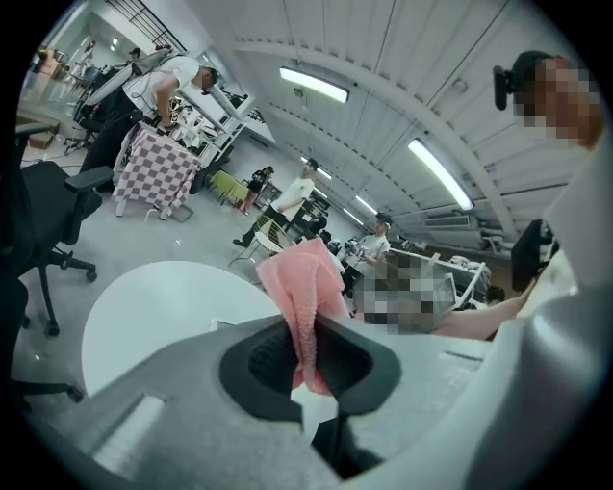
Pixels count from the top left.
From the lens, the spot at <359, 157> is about 2.79 m away.
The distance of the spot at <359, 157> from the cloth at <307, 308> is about 3.52 m.
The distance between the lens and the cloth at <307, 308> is 0.09 m.
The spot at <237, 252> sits 1.86 m from the camera.
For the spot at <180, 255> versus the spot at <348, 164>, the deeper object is the spot at <348, 164>.
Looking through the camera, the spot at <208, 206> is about 2.35 m away.
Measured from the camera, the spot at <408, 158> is 1.91 m away.
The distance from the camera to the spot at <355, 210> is 4.04 m.
